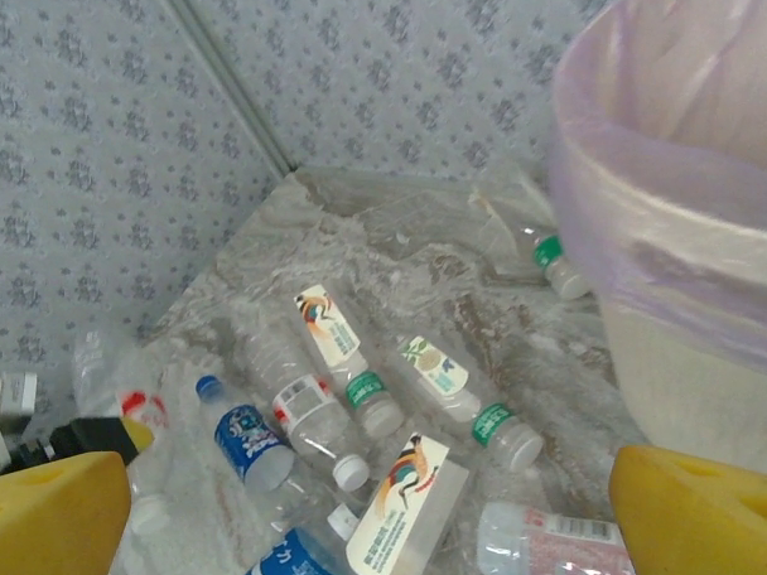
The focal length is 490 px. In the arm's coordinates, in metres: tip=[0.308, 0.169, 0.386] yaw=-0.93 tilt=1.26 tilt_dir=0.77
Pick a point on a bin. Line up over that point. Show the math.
Bin: at (679, 362)
Where the gripper would land: below the picture
Offset right in the picture ≈ 0.106 m
Offset up in the picture ≈ 0.109 m
Picture right, in the arm's axes = (cos(yaw), sin(yaw)) = (cos(-0.93), sin(-0.93)) = (0.598, -0.802)
Picture up, in the arm's axes = (-sin(yaw), cos(yaw)) = (0.802, 0.598)
Move = offset right · picture right + offset up · picture up = 0.106 · (0.598, -0.802) + 0.109 · (0.802, 0.598) = (0.151, -0.020) m
Target = tip + move = (0.308, 0.169) + (0.151, -0.020) = (0.459, 0.149) m
Length of the move = √(0.151² + (-0.020)²) = 0.152 m
Already lined up (within 0.02 m)? 0.152 ≥ 0.02, so no
